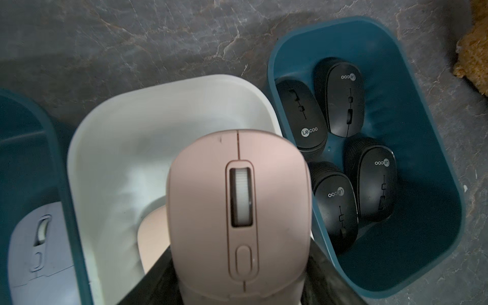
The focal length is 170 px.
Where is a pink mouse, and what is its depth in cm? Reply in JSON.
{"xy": [238, 206], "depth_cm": 5.9}
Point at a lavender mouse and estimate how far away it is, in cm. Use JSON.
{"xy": [40, 250], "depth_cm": 13.4}
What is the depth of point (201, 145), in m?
0.061
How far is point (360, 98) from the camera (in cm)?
21.4
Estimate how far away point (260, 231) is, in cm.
5.9
